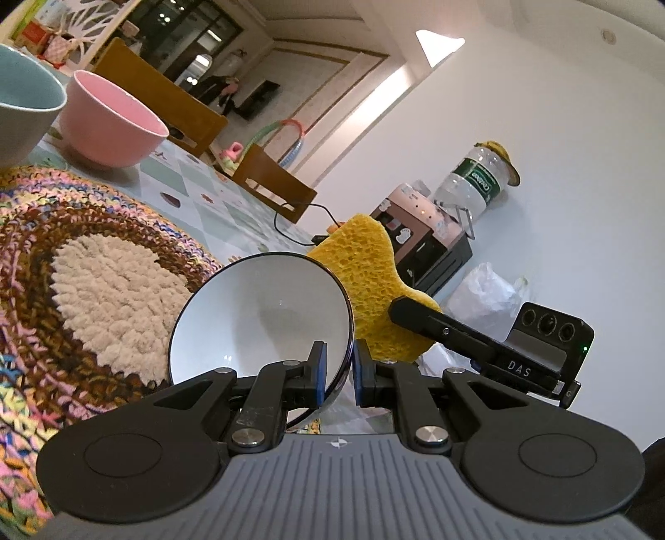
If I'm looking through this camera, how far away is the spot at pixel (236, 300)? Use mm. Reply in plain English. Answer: It's roughly 172 mm from the lens.
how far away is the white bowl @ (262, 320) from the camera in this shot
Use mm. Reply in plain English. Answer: Estimated at 176 mm.
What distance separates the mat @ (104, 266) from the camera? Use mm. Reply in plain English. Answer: I'd estimate 173 mm.
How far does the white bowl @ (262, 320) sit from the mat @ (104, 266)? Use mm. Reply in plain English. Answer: Approximately 124 mm.
